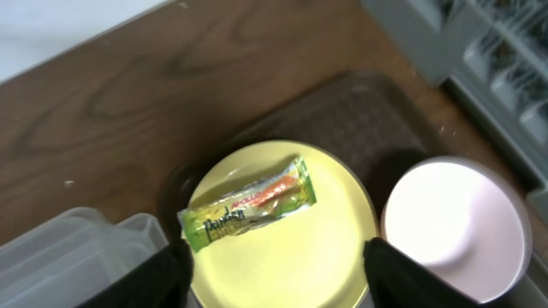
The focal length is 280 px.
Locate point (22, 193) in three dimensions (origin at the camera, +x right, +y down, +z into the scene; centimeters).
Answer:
(-27.6, 4.3, 30.0)

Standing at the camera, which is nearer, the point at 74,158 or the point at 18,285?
the point at 18,285

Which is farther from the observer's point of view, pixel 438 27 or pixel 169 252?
pixel 438 27

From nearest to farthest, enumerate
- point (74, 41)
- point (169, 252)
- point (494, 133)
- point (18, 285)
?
point (169, 252) < point (18, 285) < point (494, 133) < point (74, 41)

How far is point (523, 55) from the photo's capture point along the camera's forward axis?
23.4 cm

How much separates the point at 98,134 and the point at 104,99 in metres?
0.045

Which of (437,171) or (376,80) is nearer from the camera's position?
(437,171)

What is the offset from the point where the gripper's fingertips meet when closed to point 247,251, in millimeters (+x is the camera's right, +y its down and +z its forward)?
(-27, 64, 183)

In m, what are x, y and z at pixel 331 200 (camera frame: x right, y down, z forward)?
(0.058, 0.048, 0.289)

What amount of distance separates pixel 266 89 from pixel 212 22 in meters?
0.124

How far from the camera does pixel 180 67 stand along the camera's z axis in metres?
0.346

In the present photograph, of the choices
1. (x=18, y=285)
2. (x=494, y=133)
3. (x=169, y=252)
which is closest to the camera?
(x=169, y=252)

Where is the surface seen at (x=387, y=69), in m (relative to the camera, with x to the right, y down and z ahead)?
(0.137, -0.105, 0.342)

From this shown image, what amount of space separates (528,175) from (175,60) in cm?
41.4

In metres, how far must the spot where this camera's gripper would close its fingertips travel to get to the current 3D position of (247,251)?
0.195

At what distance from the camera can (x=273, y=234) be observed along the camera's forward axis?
28.3cm

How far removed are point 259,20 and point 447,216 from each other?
0.323 metres

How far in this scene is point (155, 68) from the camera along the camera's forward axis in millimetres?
346

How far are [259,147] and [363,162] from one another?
0.116 m

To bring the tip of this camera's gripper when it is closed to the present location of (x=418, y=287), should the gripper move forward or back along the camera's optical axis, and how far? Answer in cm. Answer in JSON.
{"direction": "back", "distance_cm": 3.3}

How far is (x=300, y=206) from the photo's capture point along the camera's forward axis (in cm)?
28.4

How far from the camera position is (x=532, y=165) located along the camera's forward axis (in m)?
0.270

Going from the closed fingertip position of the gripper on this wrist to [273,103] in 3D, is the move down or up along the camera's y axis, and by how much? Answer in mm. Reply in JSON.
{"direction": "up", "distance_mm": 94}

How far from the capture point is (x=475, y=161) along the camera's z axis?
30.6 centimetres

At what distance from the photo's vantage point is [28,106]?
331 mm

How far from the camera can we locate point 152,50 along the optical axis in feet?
1.159

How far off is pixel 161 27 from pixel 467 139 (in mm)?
401
